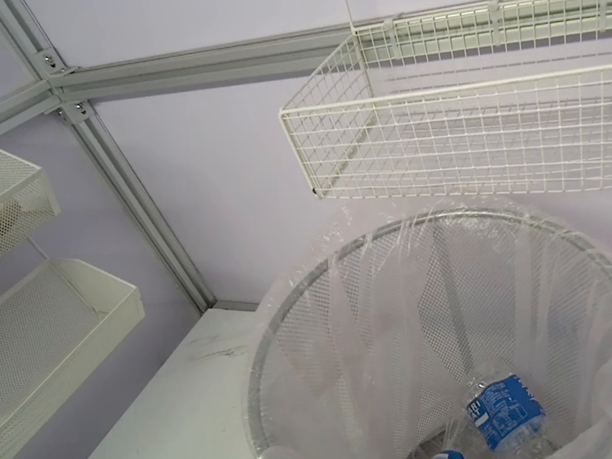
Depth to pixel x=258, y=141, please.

Its depth is about 0.684 m.

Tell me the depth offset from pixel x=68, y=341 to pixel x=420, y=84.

Looks like -0.264 m.

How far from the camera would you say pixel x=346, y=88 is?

That's 0.529 m.

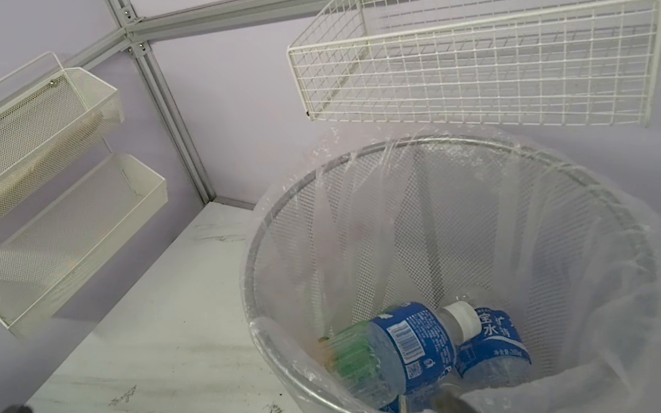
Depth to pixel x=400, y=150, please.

Its depth is about 0.433 m.

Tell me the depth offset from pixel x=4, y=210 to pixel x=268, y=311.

Looks like -0.156 m.

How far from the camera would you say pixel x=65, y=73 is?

That's 0.623 m.

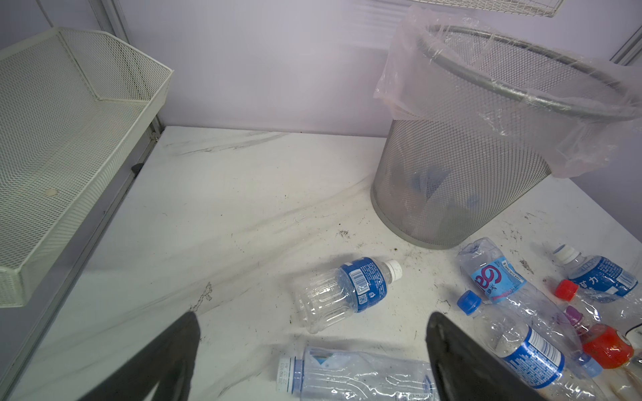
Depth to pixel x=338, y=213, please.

Its depth is about 0.461 m.

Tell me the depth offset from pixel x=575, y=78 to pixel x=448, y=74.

Looks like -0.078 m.

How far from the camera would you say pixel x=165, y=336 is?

That's 0.077 m.

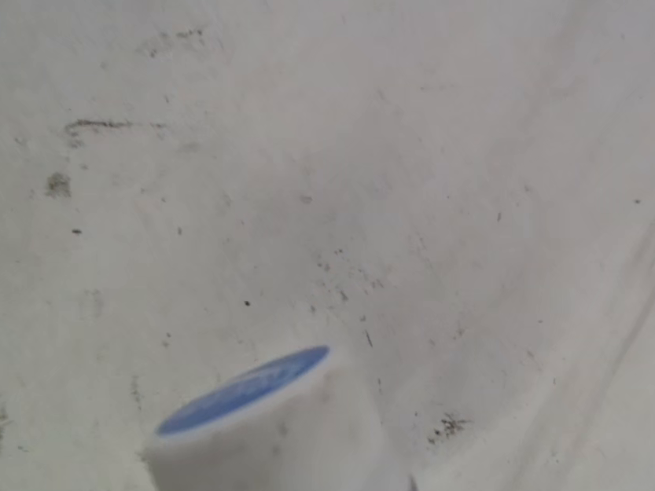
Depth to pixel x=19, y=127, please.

Its depth is about 0.191 m.

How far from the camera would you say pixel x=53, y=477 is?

That's 0.175 m.

